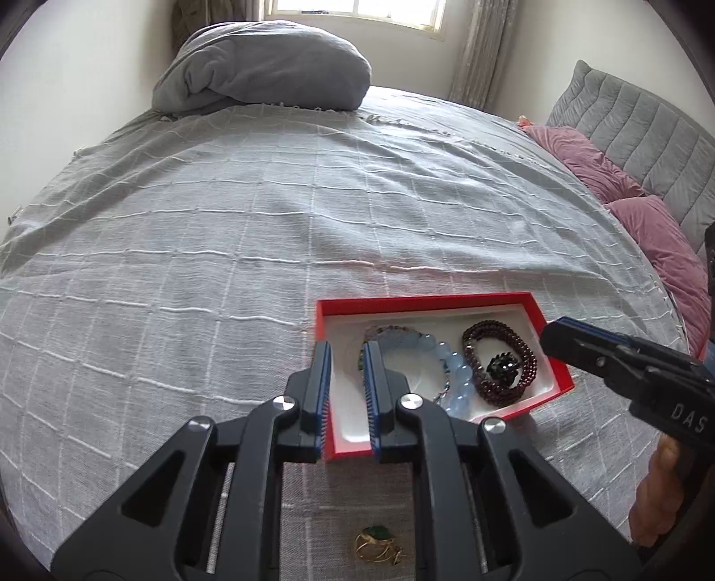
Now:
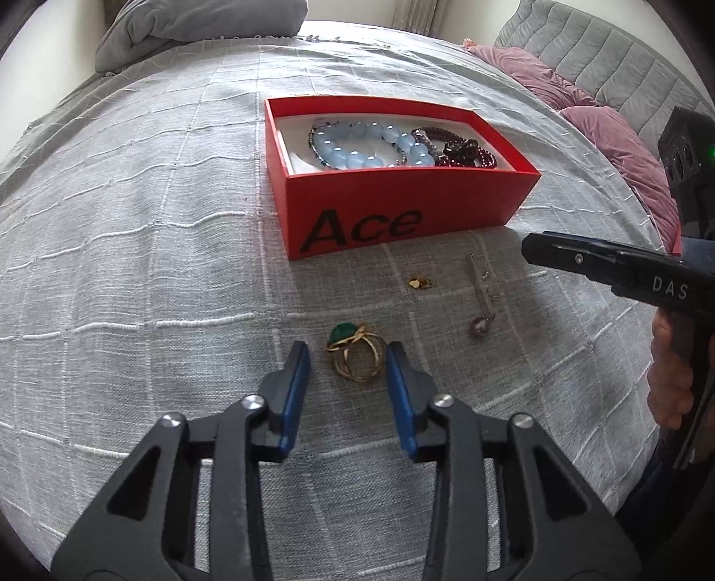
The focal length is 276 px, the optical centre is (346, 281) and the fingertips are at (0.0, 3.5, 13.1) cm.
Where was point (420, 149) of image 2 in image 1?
[465, 375]
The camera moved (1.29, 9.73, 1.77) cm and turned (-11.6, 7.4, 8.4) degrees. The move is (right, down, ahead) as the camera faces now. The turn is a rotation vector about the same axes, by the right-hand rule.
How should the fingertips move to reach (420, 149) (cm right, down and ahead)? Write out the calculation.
Match in image 1: (465, 375)
Lens distortion: too large to triangulate
Estimated depth ≈ 15.5 cm
Right of the camera ≈ 4.7 cm
Down from the camera ≈ -8.3 cm
Offset = (right, down, depth) - fingertips = (4.7, -8.3, 15.5) - (0.0, 3.5, 13.1) = (4.7, -11.8, 2.4) cm
Would closing now pinch that exact spot? no
